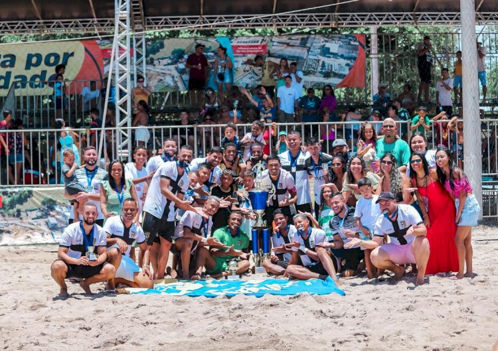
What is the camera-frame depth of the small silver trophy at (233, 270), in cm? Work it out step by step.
Opposite edges: (233, 258), (233, 279)
True size across the line of sight ≈ 26.9 cm
Size in pixels = 279 - 258 = 21 px
Focal length ≈ 780 px
Depth = focal length * true size / size in pixels = 780 * 26.9 / 21 = 999.1 cm
